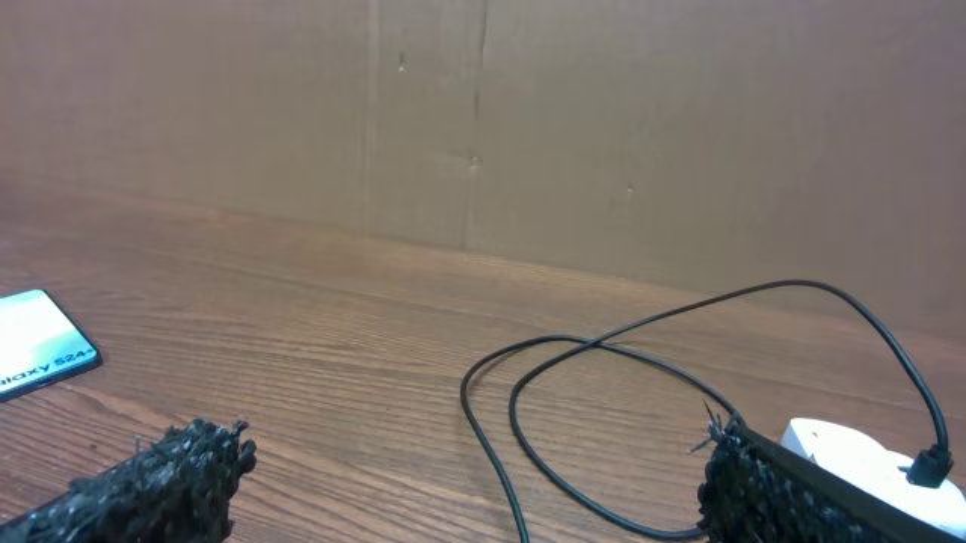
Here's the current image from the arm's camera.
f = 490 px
- Which direction along the image's vertical axis must the gripper shift to point at the black plug?
- down
- Does the black plug lie left or right of the jaws?
- right
- How far must the end effector move forward until its tips are level with the black plug in metres?
- about 0.127m
